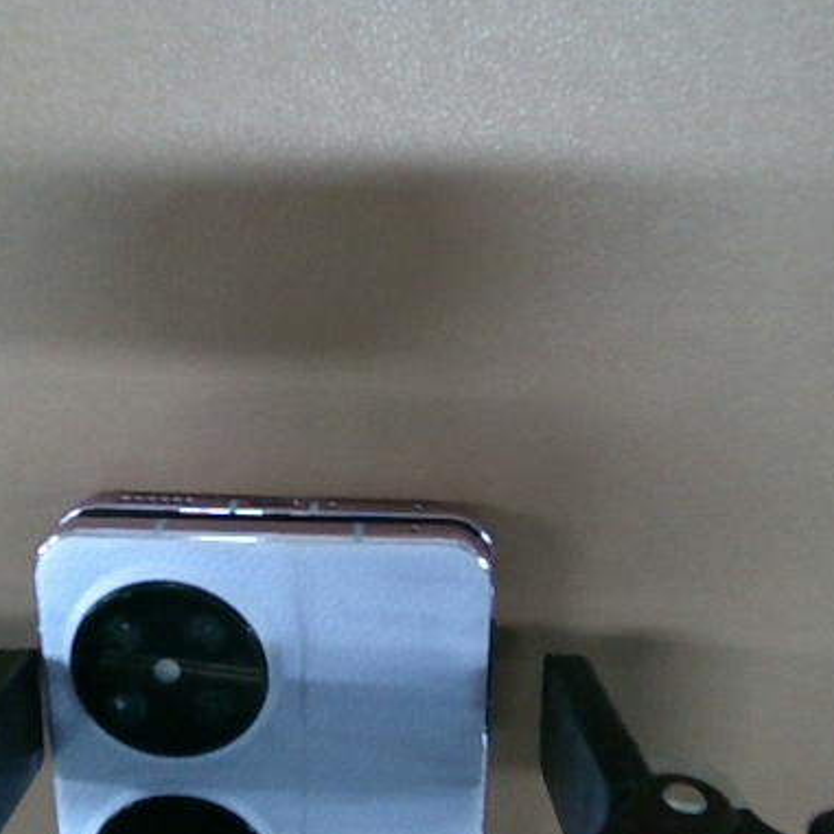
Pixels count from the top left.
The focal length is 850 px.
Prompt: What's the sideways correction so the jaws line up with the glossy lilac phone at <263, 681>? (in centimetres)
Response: 0.4 cm left

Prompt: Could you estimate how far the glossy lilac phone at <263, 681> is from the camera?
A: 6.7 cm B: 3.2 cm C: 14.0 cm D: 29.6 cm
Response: C

